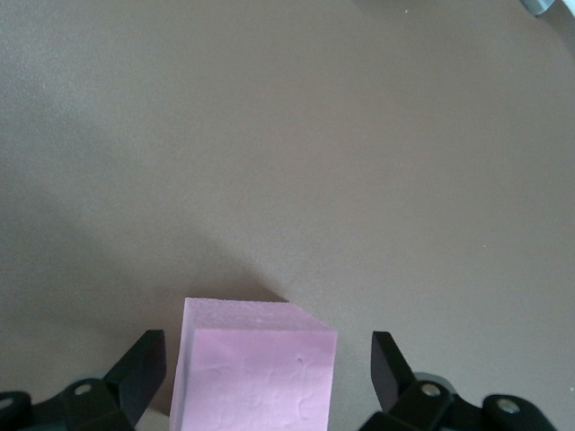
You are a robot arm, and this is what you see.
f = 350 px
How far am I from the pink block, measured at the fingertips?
3.1cm
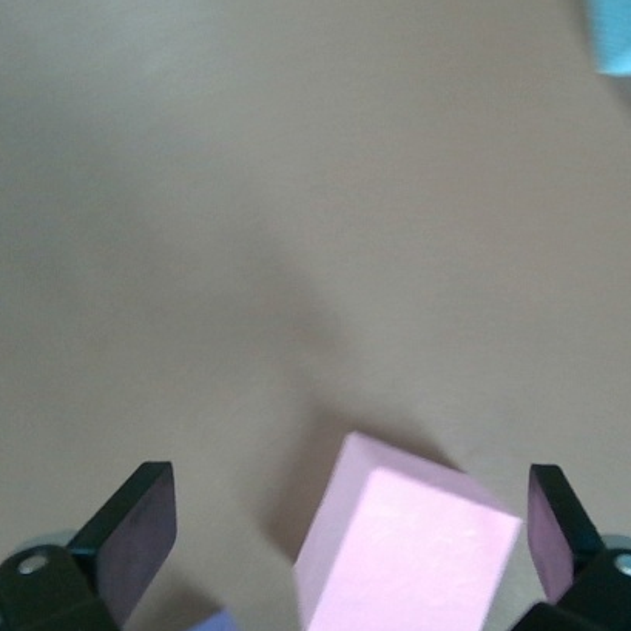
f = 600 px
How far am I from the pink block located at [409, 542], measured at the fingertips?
5.8cm
